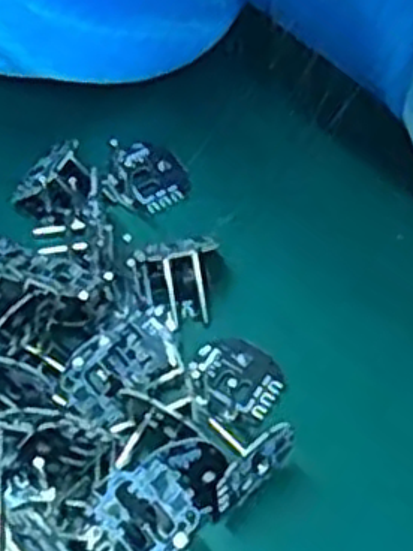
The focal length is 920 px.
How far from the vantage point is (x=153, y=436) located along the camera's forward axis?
0.761 feet

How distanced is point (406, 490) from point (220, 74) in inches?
5.77

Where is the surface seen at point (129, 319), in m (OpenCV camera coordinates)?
(-0.020, 0.012, 0.252)

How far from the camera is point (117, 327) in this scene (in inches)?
9.85

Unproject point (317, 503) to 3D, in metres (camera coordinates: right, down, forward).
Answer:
(0.027, 0.055, 0.226)

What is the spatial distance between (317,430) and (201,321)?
0.04 metres

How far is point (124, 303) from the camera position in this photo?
254 millimetres

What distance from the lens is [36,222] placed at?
0.27 meters

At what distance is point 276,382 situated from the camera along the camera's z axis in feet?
0.80

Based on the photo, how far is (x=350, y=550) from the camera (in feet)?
0.72

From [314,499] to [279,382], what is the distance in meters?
0.03

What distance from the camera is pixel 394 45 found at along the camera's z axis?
24.8cm

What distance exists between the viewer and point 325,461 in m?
0.23

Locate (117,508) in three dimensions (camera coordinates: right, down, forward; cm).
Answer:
(-1.8, 4.9, 20.0)

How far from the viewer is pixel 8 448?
0.749 ft
